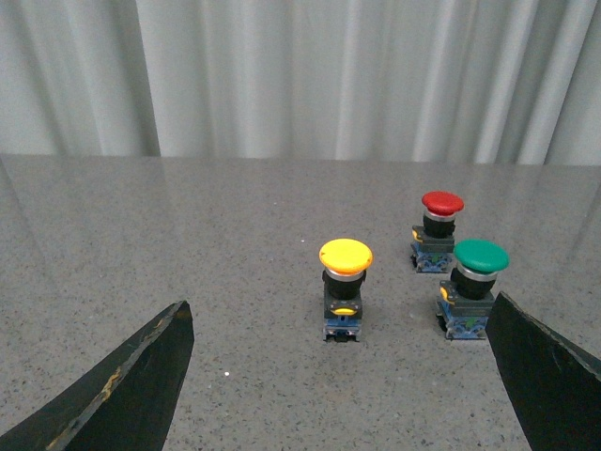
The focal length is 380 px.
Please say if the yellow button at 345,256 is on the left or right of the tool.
Right
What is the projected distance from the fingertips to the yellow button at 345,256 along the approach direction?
Around 14.5 cm
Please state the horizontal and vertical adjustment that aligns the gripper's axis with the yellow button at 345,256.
2.2 cm to the right, then 8.3 cm down
